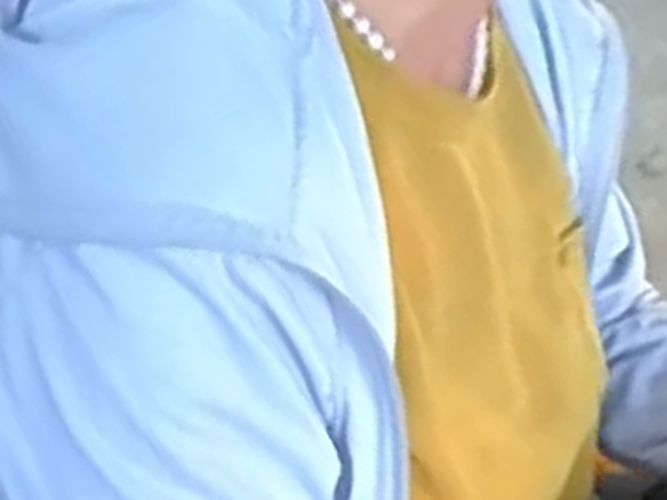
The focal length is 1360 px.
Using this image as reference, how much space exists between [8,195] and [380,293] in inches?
6.20

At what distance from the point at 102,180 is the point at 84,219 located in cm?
1.8

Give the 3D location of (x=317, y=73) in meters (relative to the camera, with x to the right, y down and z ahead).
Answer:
(-0.007, -0.070, 0.551)

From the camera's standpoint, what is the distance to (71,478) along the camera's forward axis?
1.793ft

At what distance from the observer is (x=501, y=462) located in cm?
65.0

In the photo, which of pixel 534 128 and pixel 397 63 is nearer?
pixel 397 63

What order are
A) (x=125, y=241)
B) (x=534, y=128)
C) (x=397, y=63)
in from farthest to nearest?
(x=534, y=128), (x=397, y=63), (x=125, y=241)

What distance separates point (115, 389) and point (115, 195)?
7.6cm

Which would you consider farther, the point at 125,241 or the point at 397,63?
the point at 397,63

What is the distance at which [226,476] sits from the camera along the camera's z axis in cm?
54.3

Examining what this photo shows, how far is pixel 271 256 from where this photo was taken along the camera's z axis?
1.669 ft

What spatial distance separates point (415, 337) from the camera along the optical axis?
1.988ft

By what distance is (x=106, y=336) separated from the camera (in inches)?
20.38

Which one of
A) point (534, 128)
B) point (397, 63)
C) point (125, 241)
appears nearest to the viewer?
point (125, 241)

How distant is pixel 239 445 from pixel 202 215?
0.318 ft

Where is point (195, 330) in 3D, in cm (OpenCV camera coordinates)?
(-5.2, 3.0, 51.4)

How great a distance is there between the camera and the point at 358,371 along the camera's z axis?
559 millimetres

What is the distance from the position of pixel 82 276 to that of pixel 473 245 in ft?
0.662

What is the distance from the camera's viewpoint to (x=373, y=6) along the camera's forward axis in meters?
0.595

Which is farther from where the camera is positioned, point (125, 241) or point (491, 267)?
point (491, 267)

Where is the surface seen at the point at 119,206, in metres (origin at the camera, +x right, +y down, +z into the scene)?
(-0.082, -0.017, 0.520)

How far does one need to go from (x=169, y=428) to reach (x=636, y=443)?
38.0 centimetres

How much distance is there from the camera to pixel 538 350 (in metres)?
0.684
